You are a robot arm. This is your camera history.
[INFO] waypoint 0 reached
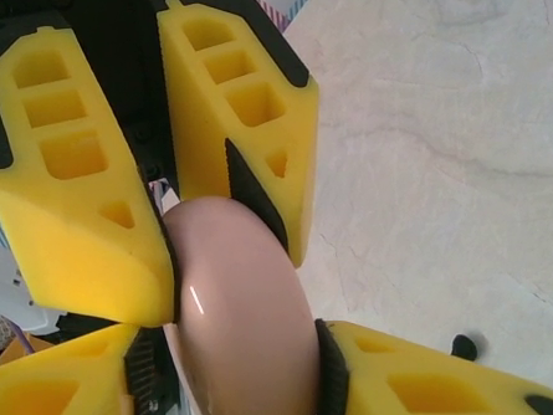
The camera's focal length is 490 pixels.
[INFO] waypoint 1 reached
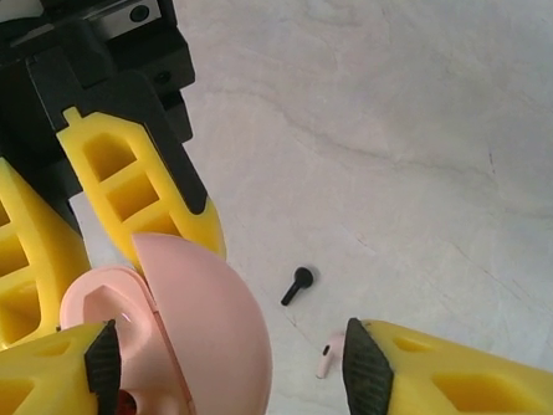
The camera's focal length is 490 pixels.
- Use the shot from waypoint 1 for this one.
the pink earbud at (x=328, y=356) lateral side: right
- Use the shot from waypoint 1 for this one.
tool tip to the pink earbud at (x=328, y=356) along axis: 18 centimeters
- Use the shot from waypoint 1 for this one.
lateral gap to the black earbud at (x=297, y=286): right: 5 centimeters
